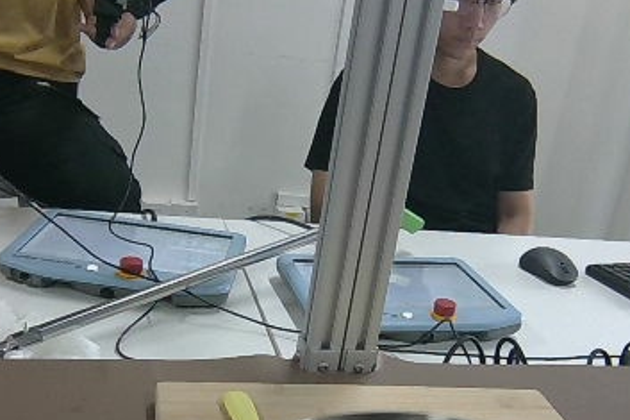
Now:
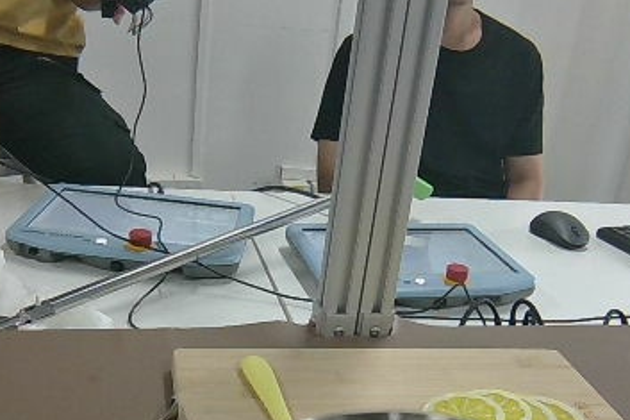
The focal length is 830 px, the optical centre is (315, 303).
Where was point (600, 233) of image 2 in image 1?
[589, 270]
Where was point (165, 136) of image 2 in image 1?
[162, 164]
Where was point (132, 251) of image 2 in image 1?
[123, 278]
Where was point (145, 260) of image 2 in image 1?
[135, 288]
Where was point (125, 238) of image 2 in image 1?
[116, 265]
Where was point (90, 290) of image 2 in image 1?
[79, 317]
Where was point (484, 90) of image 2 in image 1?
[478, 125]
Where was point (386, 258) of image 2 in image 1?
[372, 289]
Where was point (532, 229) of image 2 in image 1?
[522, 265]
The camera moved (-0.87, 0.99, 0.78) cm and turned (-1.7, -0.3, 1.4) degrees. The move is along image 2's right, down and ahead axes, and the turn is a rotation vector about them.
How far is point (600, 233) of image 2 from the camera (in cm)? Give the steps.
In image 1: (589, 270)
Lens distortion: small
With the camera's turn undone = (589, 270) rotated by (1.7, 0.3, -1.4) degrees = (593, 238)
Parallax in x = 593 - 600 = -7 px, too small to triangulate
Depth by eye ~ 138.8 cm
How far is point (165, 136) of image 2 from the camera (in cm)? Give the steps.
In image 1: (162, 164)
Lens distortion: small
With the camera's turn undone = (162, 164) rotated by (1.7, 0.3, -1.4) degrees = (162, 142)
Parallax in y = 142 - 136 = 6 px, too small to triangulate
Depth by eye ~ 254.0 cm
